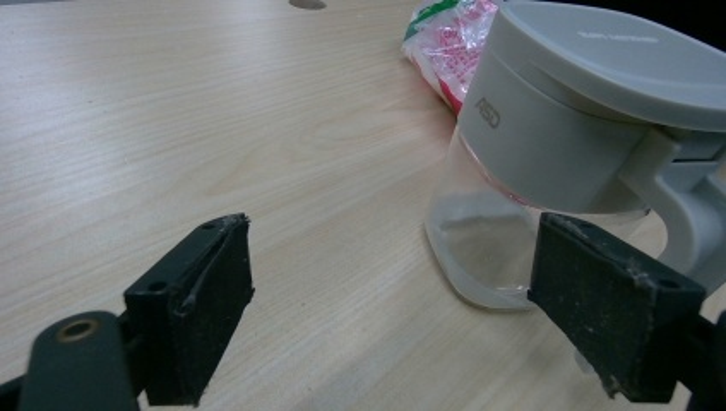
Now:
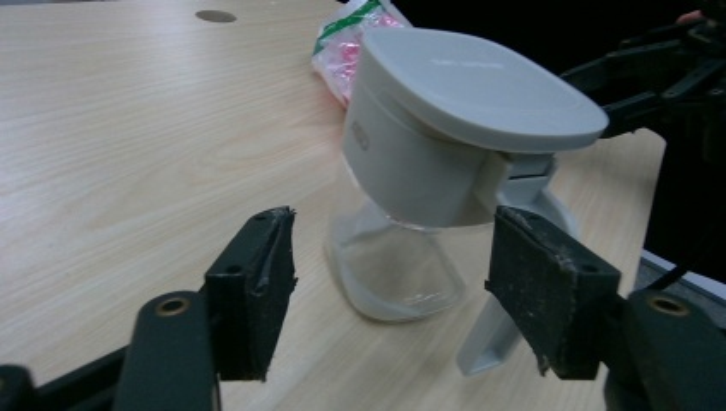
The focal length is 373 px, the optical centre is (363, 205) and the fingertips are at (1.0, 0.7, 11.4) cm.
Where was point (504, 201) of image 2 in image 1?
[663, 186]
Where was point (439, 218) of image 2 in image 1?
[572, 202]
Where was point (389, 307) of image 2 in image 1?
[492, 294]
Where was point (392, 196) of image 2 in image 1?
[522, 177]
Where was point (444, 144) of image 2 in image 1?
[596, 120]
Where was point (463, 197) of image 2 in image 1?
[606, 181]
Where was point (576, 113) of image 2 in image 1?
out of view
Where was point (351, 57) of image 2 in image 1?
[448, 41]
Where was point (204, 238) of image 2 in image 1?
[307, 213]
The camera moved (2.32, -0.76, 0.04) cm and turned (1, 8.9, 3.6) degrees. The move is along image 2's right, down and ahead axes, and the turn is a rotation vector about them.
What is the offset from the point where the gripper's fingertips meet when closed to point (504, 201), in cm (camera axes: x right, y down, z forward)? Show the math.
In image 1: (663, 186)
Lens distortion: small
Without the rotation = (663, 186) rotated by (-1, -8.9, -3.6) degrees = (576, 179)
Disparity in x = 576 - 504 = 72 px
Pixels from centre = 576 - 363 = 213 px
Depth = (focal length * move right - pixels from centre * move ahead) / disparity = (373 * 2.32 - 213 * 0.04) / 72 = (865.36 - 8.52) / 72 = 856.84 / 72 = 11.9 cm
Right of the camera = (x - centre x) * depth / focal length = (504 - 363) * 11.9 / 373 = 4.5 cm
Down from the camera = (y - centre y) * depth / focal length = (201 - 205) * 11.9 / 373 = -0.1 cm
From the fingertips = (right, down, depth) - fingertips = (4.5, -0.1, 11.9) - (1.0, 0.7, 11.4) = (3.5, -0.8, 0.5) cm
Would the fingertips close on that exact spot? maybe
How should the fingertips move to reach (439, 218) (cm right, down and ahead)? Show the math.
In image 1: (572, 202)
Lens distortion: small
Without the rotation = (572, 202) rotated by (-1, -8.9, -3.6) degrees = (501, 198)
Disparity in x = 501 - 439 = 62 px
Pixels from centre = 501 - 363 = 138 px
Depth = (focal length * move right - pixels from centre * move ahead) / disparity = (373 * 2.32 - 138 * 0.04) / 62 = (865.36 - 5.52) / 62 = 859.84 / 62 = 13.9 cm
Right of the camera = (x - centre x) * depth / focal length = (439 - 363) * 13.9 / 373 = 2.8 cm
Down from the camera = (y - centre y) * depth / focal length = (218 - 205) * 13.9 / 373 = 0.5 cm
From the fingertips = (right, down, depth) - fingertips = (2.8, 0.5, 13.9) - (1.0, 0.7, 11.4) = (1.8, -0.2, 2.5) cm
Would the fingertips close on that exact spot? no
